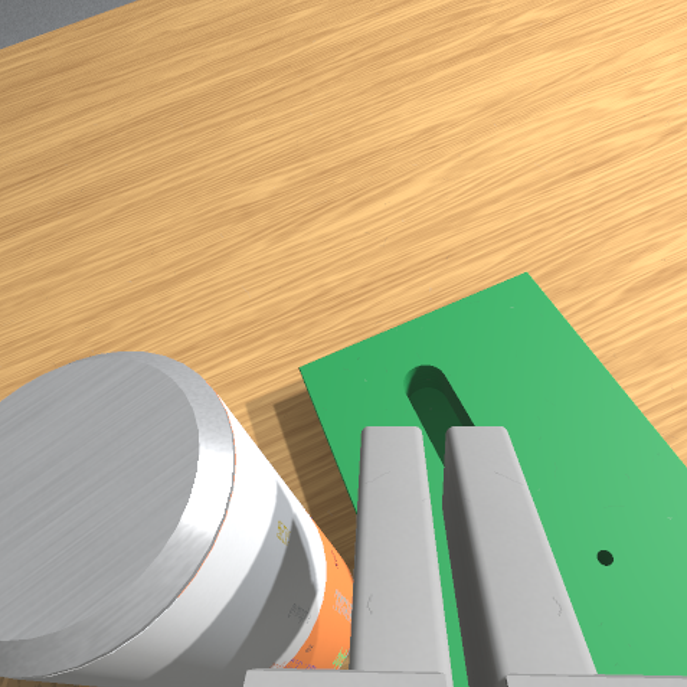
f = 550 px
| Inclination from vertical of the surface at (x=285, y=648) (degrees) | 0 |
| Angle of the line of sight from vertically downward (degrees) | 36 |
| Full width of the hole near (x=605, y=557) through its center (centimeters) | 0.5 |
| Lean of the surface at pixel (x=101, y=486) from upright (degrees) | 90 |
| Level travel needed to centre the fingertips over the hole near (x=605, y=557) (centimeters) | 5.0 |
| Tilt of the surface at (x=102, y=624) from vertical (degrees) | 45 |
